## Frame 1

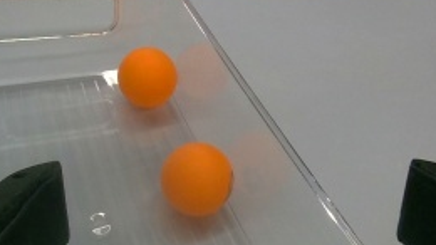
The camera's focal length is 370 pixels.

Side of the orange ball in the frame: left.
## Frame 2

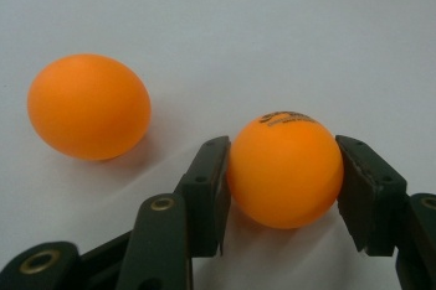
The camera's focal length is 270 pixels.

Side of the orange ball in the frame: right.
